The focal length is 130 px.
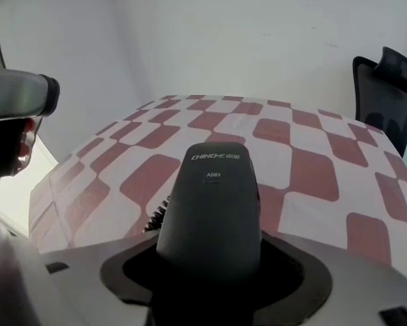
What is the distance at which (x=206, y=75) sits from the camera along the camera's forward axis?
2.860 ft

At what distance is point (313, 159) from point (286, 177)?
63mm

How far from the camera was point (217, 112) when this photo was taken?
0.305m

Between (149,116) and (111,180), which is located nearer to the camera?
(111,180)

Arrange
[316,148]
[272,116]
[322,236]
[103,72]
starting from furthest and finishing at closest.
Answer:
[103,72] → [272,116] → [316,148] → [322,236]

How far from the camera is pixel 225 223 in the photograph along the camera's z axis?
0.072 meters

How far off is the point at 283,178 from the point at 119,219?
0.661 ft

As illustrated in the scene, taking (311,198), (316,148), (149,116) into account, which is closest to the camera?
(311,198)

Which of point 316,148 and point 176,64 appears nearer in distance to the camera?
point 316,148

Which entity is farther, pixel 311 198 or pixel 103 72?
pixel 103 72

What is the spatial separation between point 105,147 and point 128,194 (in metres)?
0.194

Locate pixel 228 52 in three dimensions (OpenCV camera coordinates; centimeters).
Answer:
(15.4, -71.6, 69.9)

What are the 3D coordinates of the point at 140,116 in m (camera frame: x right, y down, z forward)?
(-0.199, -0.142, 0.380)

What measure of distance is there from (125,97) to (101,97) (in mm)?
260

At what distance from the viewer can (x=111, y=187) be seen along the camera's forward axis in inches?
6.87

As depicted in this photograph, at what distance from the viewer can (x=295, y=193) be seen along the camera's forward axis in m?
0.125

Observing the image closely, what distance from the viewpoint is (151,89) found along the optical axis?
118.4 centimetres

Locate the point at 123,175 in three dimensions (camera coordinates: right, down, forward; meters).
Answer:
(-0.126, 0.019, 0.190)

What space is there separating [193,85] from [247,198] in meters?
1.106

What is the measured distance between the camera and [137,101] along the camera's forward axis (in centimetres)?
131.1

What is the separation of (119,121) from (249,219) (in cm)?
47.9

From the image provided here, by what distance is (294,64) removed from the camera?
0.563 m

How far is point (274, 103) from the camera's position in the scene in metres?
0.312
